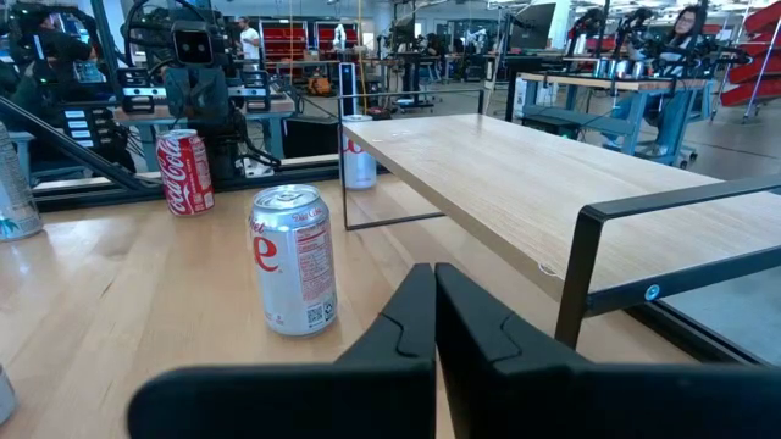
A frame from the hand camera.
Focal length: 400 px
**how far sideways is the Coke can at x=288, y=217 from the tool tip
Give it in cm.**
Left by 8.9 cm

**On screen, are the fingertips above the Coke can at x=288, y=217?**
No

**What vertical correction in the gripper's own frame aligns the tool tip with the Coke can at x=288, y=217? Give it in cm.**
Down by 4.7 cm

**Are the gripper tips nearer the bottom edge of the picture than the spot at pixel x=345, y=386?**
No

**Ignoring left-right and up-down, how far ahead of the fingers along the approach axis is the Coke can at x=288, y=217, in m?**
0.185 m

